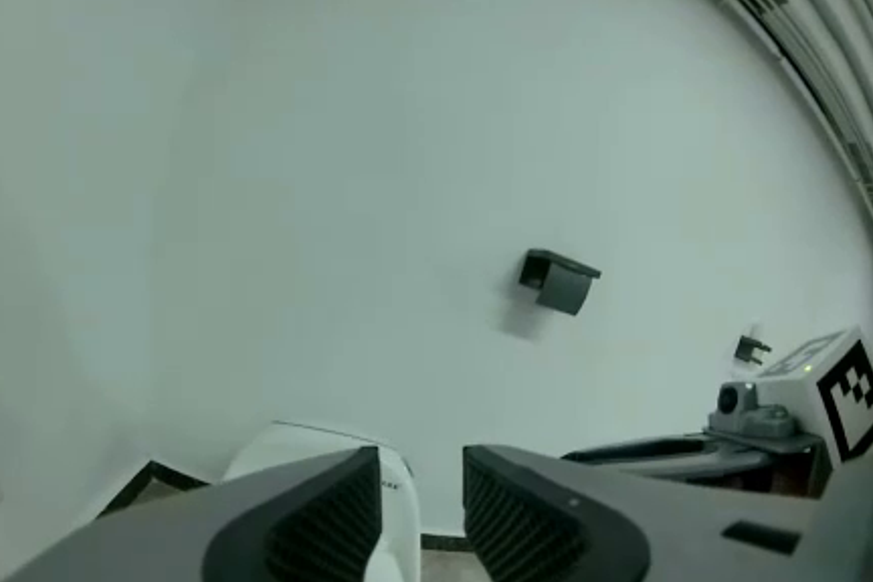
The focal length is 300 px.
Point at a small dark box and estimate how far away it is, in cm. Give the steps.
Location: (560, 279)
Opposite edges: (521, 268), (587, 295)
Size in pixels = √((587 - 521)² + (295 - 268)²) = 71 px
True size ≈ 18.3 cm
Distance from the camera = focal length · true size / size in pixels = 300 · 18.3 / 71 = 77.3 cm
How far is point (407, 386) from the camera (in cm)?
83.4
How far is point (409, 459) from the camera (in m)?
0.878
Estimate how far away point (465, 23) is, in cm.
65.9
